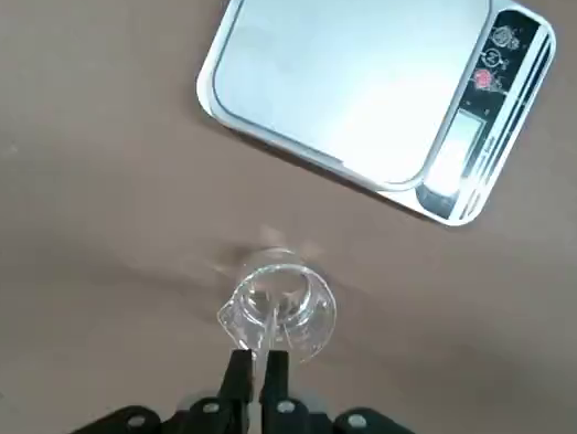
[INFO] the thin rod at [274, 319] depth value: 24.8 centimetres
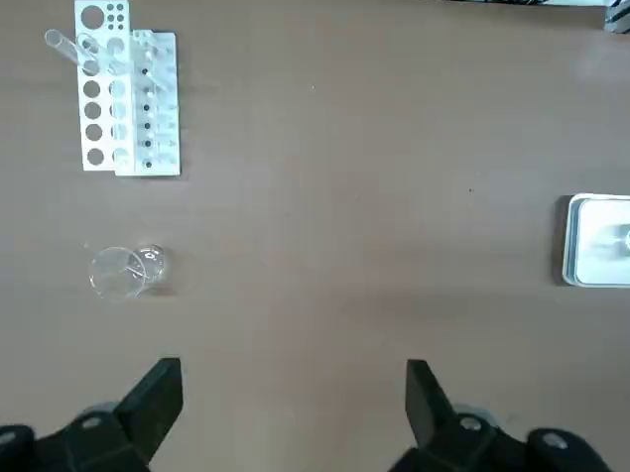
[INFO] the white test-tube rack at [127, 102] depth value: 51.2 centimetres
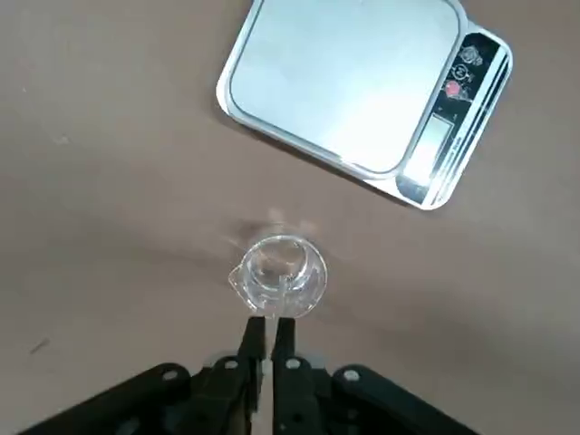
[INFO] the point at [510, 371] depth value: 33.5 centimetres
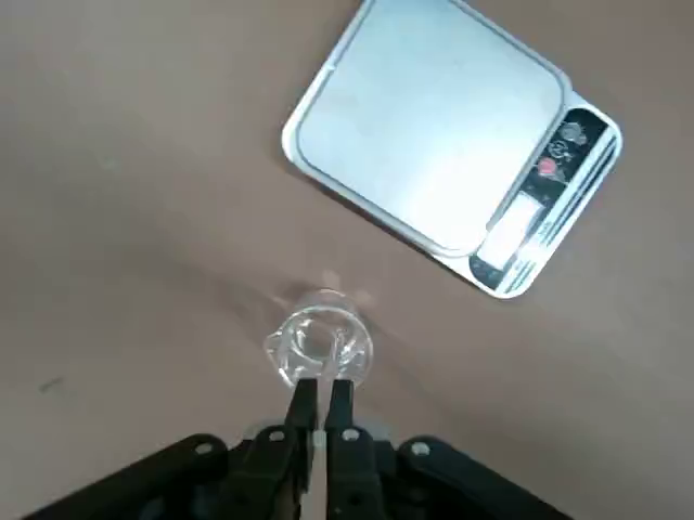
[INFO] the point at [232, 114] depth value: 30.0 centimetres
